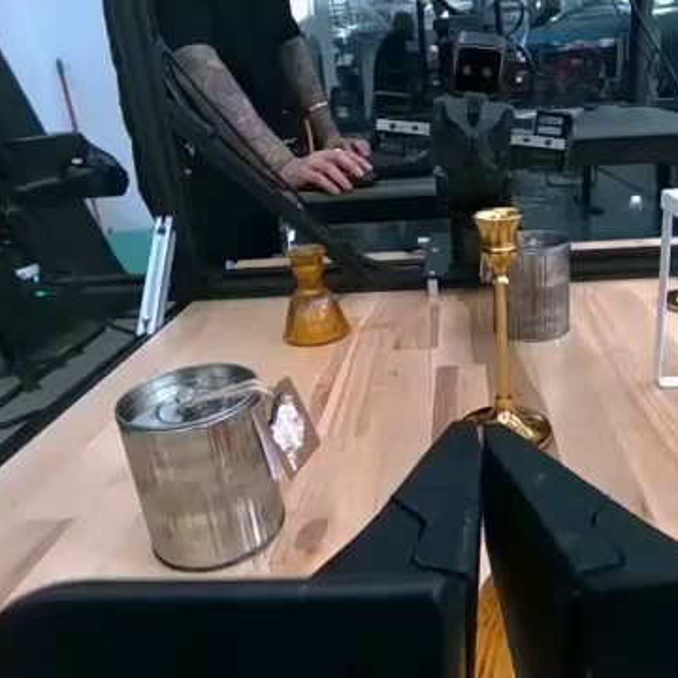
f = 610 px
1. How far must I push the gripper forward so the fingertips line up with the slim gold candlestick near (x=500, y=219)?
11.1 inches
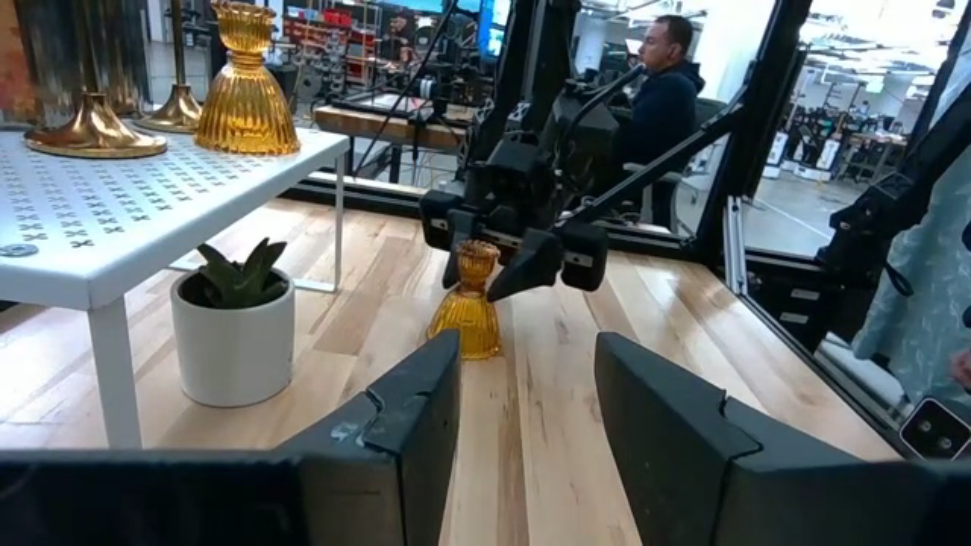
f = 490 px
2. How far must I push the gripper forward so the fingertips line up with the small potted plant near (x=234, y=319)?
7.3 inches
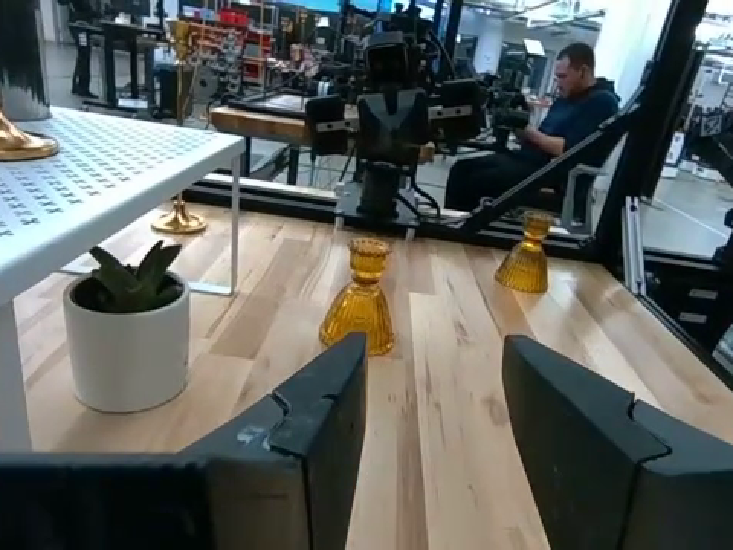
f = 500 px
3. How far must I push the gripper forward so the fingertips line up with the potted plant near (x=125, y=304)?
7.9 inches
